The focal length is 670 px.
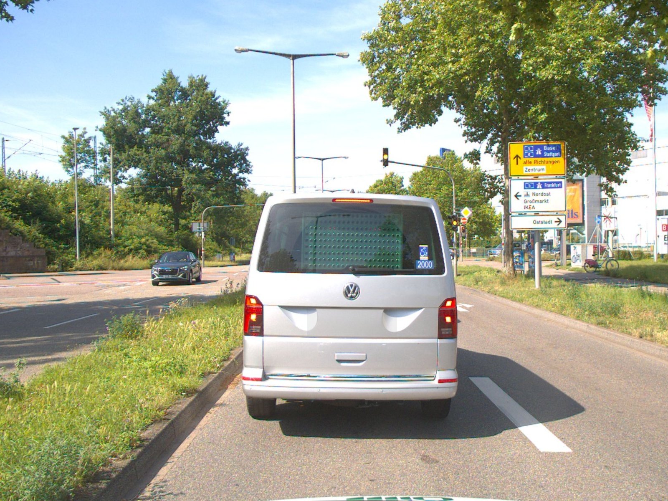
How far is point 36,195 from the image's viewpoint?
173 ft

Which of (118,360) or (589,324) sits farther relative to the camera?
(589,324)

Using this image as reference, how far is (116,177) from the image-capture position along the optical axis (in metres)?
63.7

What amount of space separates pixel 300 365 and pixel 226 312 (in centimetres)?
768

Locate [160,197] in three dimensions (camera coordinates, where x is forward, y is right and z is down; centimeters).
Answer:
(8009, -2036, -597)

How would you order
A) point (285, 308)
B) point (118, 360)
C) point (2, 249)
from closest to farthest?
point (285, 308), point (118, 360), point (2, 249)

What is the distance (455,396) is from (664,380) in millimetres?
4185

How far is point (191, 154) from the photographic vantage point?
250ft

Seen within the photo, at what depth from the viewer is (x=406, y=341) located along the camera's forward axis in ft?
17.6

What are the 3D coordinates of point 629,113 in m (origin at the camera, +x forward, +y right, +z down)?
(25.00, 11.19, -4.94)

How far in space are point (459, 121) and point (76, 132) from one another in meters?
33.2

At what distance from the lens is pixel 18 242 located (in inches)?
1919

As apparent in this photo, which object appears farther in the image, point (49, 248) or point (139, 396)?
point (49, 248)

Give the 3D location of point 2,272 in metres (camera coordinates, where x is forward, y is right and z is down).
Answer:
(48.09, -23.11, 1.46)

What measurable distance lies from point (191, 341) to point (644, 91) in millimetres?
21951

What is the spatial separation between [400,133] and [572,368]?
17.8 meters

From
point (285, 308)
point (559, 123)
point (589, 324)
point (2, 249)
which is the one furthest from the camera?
point (2, 249)

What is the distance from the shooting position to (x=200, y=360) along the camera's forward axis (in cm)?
741

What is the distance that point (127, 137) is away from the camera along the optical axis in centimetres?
7739

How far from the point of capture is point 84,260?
172ft

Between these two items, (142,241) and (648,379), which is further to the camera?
(142,241)

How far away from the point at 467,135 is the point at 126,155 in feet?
181

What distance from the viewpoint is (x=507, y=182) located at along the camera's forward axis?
2664cm
